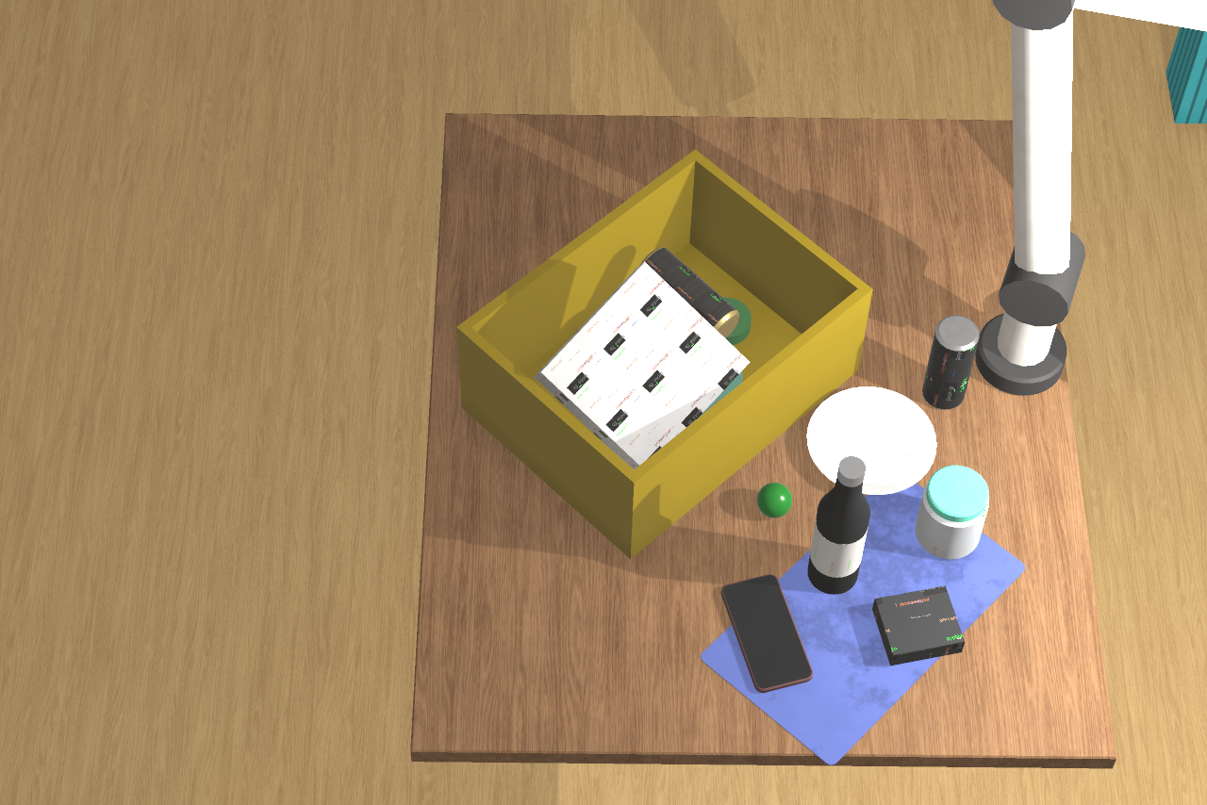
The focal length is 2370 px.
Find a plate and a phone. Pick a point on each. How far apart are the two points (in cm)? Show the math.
Plate: at (873, 437), depth ≈ 292.2 cm
Phone: at (767, 633), depth ≈ 276.1 cm
Difference across the image ≈ 26.7 cm
Depth difference = 292.2 - 276.1 = 16.1 cm
Distance = sqrt(difference across the image^2 + depth difference^2) = sqrt(26.7^2 + 16.1^2) = 31.2 cm
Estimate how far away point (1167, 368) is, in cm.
415.0
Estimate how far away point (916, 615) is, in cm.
275.7
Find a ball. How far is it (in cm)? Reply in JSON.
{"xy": [774, 500], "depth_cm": 282.9}
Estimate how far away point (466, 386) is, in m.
2.893
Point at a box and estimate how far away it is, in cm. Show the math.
Pixel: (917, 625)
Opposite edges: (879, 632), (955, 618)
Span in pixels = sqrt((955 - 879)^2 + (632 - 618)^2) = 77 px
Physical span ≈ 9.1 cm
Depth = focal length * physical span / span in pixels = 2370 * 9.1 / 77 = 280.1 cm
